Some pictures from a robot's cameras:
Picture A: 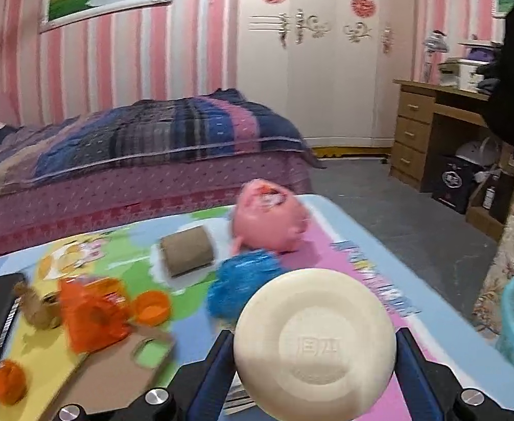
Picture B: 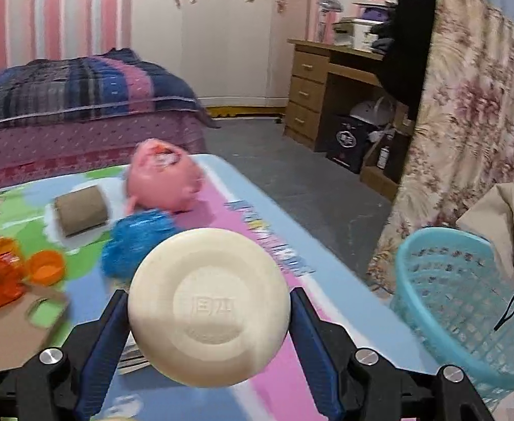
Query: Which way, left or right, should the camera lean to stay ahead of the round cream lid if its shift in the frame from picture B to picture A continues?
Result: Right.
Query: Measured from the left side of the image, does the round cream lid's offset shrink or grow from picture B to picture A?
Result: Grow.
